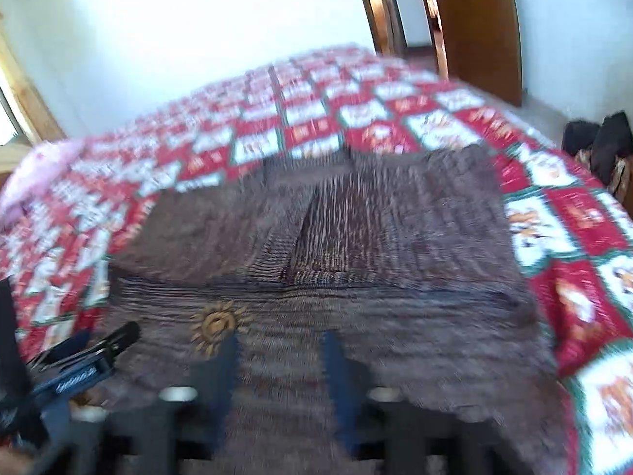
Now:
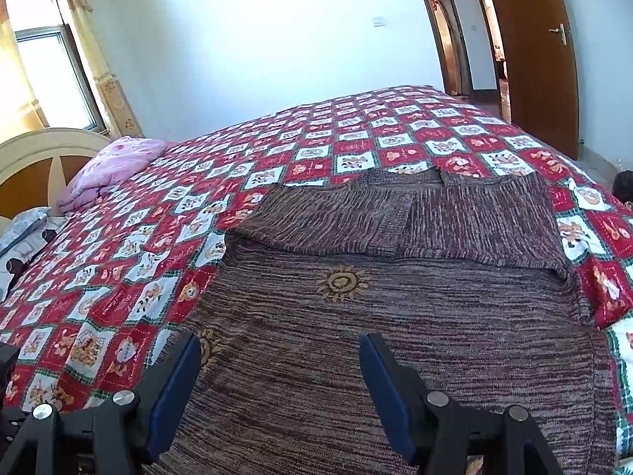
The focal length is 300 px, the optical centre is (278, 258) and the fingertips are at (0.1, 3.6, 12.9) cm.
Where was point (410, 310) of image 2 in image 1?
[298, 365]
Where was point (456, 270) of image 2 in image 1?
[362, 299]
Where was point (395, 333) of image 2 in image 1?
[277, 400]
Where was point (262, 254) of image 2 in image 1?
[142, 288]
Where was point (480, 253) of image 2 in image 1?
[397, 274]
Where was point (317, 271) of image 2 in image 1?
[194, 310]
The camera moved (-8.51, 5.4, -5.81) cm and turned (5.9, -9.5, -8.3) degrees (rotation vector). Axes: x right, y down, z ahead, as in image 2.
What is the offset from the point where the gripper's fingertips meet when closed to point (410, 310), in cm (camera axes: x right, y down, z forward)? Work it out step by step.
In image 1: (298, 365)
Lens distortion: small
With the camera's turn undone = (298, 365) rotated by (-5.9, 9.5, 8.3) degrees = (332, 410)
Shift in y = 410 − 310 = 100 px
Pixels from centre = 410 − 258 = 152 px
Depth = (focal length × move down − pixels from centre × move ahead) ÷ shift = (300 × 5.4 − 152 × (-5.81)) ÷ 100 = (1620 − (-883.12)) ÷ 100 = 2503.12 ÷ 100 = 25.0 cm
Right of the camera ≈ 11.9 cm
Down from the camera ≈ 4.6 cm
Offset = (right, down, depth) − fingertips = (11.9, 4.6, 25.0) − (0.1, 3.6, 12.9) = (11.8, 1.0, 12.1) cm
If I closed now, would that point be between the fingertips? no
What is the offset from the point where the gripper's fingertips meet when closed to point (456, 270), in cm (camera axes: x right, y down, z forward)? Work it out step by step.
In image 1: (362, 299)
Lens distortion: large, but it has little effect on this depth
With the camera's turn undone = (362, 299) rotated by (-5.9, 9.5, 8.3) degrees = (411, 351)
Shift in y = 351 − 270 = 81 px
Pixels from centre = 351 − 258 = 93 px
Depth = (focal length × move down − pixels from centre × move ahead) ÷ shift = (300 × 5.4 − 93 × (-5.81)) ÷ 81 = (1620 − (-540.33)) ÷ 81 = 2160.33 ÷ 81 = 26.7 cm
Right of the camera ≈ 18.0 cm
Down from the camera ≈ 1.1 cm
Offset = (right, down, depth) − fingertips = (18.0, 1.1, 26.7) − (0.1, 3.6, 12.9) = (17.9, -2.5, 13.8) cm
If I closed now, would that point be between the fingertips? no
